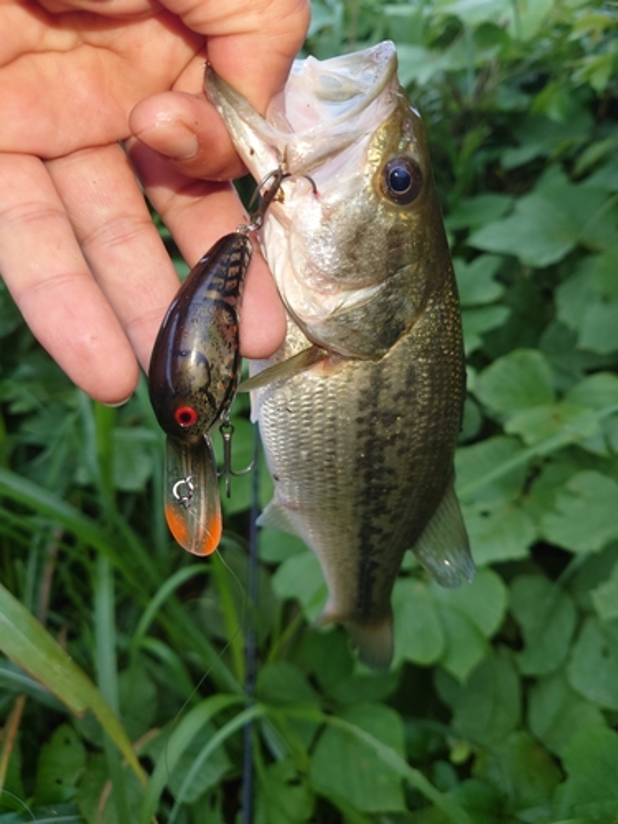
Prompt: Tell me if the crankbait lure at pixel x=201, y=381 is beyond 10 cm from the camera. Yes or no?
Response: Yes

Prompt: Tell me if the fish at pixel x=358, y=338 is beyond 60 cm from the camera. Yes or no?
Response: No

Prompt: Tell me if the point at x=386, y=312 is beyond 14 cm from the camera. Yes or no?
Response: Yes

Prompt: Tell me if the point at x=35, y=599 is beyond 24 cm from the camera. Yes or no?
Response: Yes

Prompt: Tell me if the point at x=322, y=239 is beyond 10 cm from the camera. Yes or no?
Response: Yes

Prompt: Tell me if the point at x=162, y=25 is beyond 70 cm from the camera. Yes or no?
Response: No

